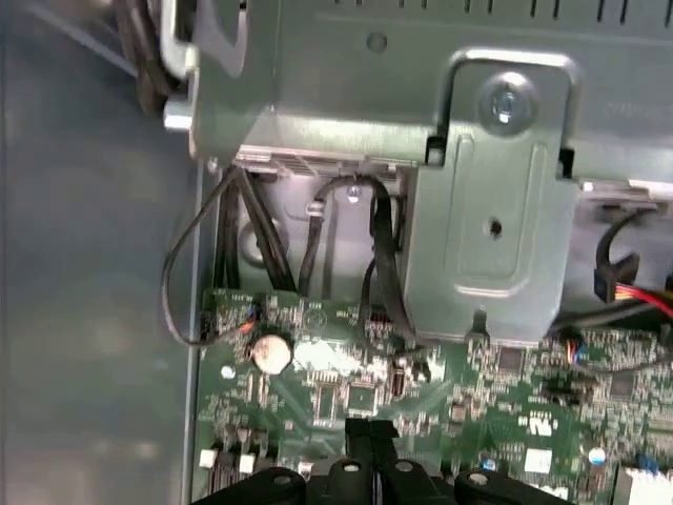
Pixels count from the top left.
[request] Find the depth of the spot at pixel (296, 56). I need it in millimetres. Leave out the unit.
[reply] 123
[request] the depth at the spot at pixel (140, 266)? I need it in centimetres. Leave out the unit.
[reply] 16.1
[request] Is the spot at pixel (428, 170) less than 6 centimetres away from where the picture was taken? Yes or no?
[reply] No.
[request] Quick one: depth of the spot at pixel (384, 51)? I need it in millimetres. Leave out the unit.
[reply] 122
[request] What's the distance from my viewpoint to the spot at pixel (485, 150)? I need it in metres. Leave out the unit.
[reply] 0.124
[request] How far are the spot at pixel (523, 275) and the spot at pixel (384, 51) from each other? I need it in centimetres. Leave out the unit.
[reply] 7.9
